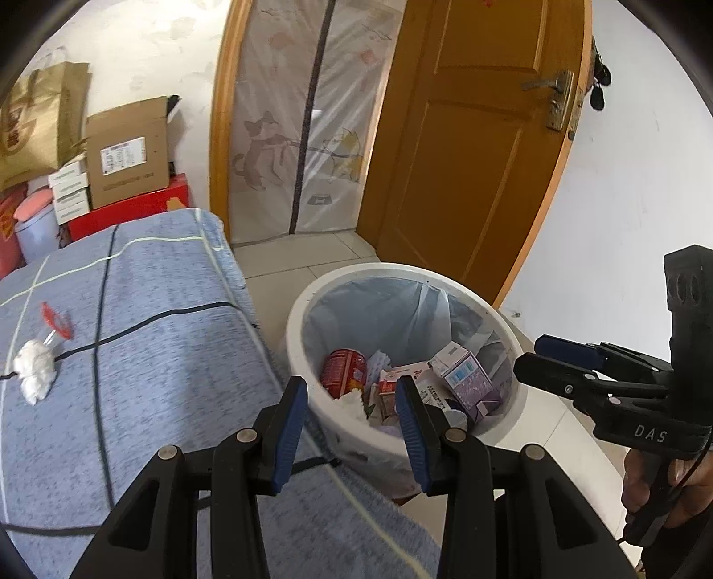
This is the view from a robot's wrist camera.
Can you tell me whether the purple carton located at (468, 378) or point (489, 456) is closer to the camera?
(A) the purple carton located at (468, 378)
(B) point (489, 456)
(B) point (489, 456)
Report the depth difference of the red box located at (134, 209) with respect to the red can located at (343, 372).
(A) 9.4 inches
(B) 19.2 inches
(A) 9.4 inches
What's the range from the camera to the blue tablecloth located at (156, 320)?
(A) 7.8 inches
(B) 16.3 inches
(A) 7.8 inches
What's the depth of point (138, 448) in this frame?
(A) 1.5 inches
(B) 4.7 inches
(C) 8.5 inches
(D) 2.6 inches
(B) 4.7 inches
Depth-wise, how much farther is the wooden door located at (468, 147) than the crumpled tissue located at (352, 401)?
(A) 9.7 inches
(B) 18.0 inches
(B) 18.0 inches
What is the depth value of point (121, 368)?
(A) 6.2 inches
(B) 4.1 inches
(A) 6.2 inches
